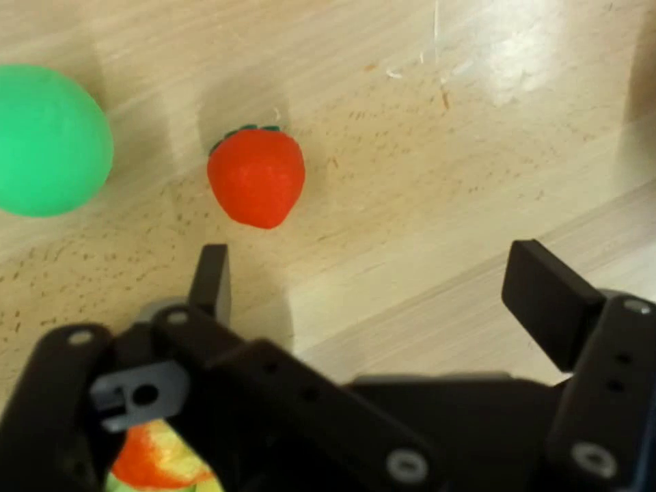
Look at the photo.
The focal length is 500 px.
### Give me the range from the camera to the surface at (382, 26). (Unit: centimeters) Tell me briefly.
From where the picture was taken, the surface at (382, 26) is about 25.6 cm away.

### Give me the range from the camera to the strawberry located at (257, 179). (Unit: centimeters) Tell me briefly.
From where the picture was taken, the strawberry located at (257, 179) is about 21.8 cm away.

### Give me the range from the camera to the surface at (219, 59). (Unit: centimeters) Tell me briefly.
From where the picture was taken, the surface at (219, 59) is about 24.1 cm away.

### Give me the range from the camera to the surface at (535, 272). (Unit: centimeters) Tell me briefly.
From where the picture was taken, the surface at (535, 272) is about 14.5 cm away.

